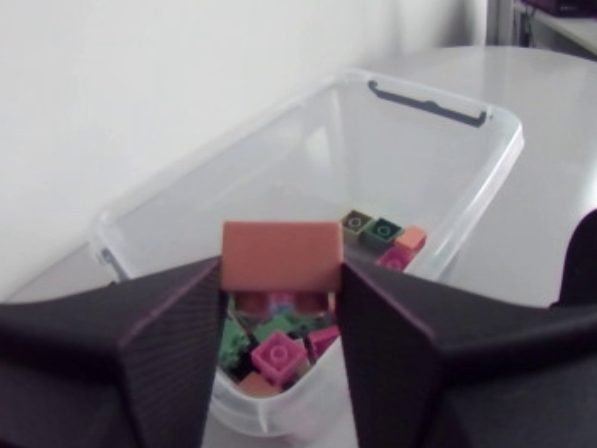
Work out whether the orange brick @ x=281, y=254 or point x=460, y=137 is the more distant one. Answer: point x=460, y=137
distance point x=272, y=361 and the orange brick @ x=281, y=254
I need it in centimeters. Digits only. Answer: 21.6
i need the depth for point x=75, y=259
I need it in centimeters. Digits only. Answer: 46.2
